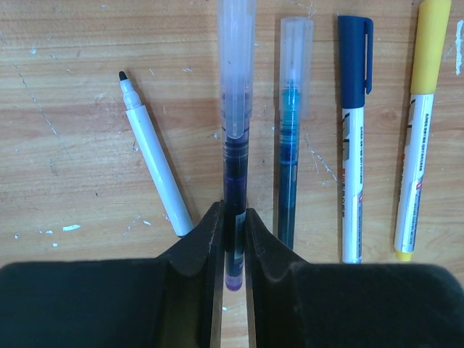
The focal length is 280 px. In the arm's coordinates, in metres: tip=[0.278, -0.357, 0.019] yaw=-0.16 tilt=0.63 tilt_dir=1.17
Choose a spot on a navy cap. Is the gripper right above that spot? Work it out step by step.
Navy cap: pixel (353, 65)
Spot straight below the gripper: (235, 211)
Gap right in the picture ≈ 0.053 m
Gap up in the picture ≈ 0.074 m
Picture right, in the arm's axes = (cos(yaw), sin(yaw)) = (cos(-0.16), sin(-0.16)) = (0.987, -0.159)
Picture up, in the arm's axes = (-sin(yaw), cos(yaw)) = (0.159, 0.987)
Move = gap right × picture right + gap up × picture up = 0.053 × (0.987, -0.159) + 0.074 × (0.159, 0.987) = (0.064, 0.065) m
Goal = tip + move = (0.278, -0.357) + (0.064, 0.065) = (0.342, -0.292) m
Length of the move = √(0.064² + 0.065²) = 0.091 m
Lined up (within 0.02 m)? 0.091 ≥ 0.02, so no
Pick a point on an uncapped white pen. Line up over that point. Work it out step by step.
Uncapped white pen: pixel (154, 164)
Spot straight below the gripper: (235, 211)
Gap right in the picture ≈ -0.040 m
Gap up in the picture ≈ 0.027 m
Picture right, in the arm's axes = (cos(yaw), sin(yaw)) = (cos(-0.16), sin(-0.16)) = (0.987, -0.159)
Picture up, in the arm's axes = (-sin(yaw), cos(yaw)) = (0.159, 0.987)
Move = gap right × picture right + gap up × picture up = -0.040 × (0.987, -0.159) + 0.027 × (0.159, 0.987) = (-0.035, 0.033) m
Goal = tip + move = (0.278, -0.357) + (-0.035, 0.033) = (0.243, -0.324) m
Length of the move = √((-0.035)² + 0.033²) = 0.048 m
Lined up before moving (within 0.02 m)? 0.048 ≥ 0.02, so no
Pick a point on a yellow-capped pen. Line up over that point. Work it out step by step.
Yellow-capped pen: pixel (419, 144)
Spot straight below the gripper: (235, 211)
Gap right in the picture ≈ 0.095 m
Gap up in the picture ≈ 0.037 m
Picture right, in the arm's axes = (cos(yaw), sin(yaw)) = (cos(-0.16), sin(-0.16)) = (0.987, -0.159)
Picture up, in the arm's axes = (-sin(yaw), cos(yaw)) = (0.159, 0.987)
Move = gap right × picture right + gap up × picture up = 0.095 × (0.987, -0.159) + 0.037 × (0.159, 0.987) = (0.100, 0.021) m
Goal = tip + move = (0.278, -0.357) + (0.100, 0.021) = (0.378, -0.336) m
Length of the move = √(0.100² + 0.021²) = 0.102 m
Lined up before moving (within 0.02 m)? 0.102 ≥ 0.02, so no
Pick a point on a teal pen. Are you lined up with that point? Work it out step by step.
Teal pen: pixel (289, 138)
Spot straight below the gripper: (235, 211)
Gap right in the picture ≈ 0.025 m
Gap up in the picture ≈ 0.039 m
Picture right, in the arm's axes = (cos(yaw), sin(yaw)) = (cos(-0.16), sin(-0.16)) = (0.987, -0.159)
Picture up, in the arm's axes = (-sin(yaw), cos(yaw)) = (0.159, 0.987)
Move = gap right × picture right + gap up × picture up = 0.025 × (0.987, -0.159) + 0.039 × (0.159, 0.987) = (0.031, 0.035) m
Goal = tip + move = (0.278, -0.357) + (0.031, 0.035) = (0.309, -0.322) m
Length of the move = √(0.031² + 0.035²) = 0.047 m
Lined up (within 0.02 m)? 0.047 ≥ 0.02, so no
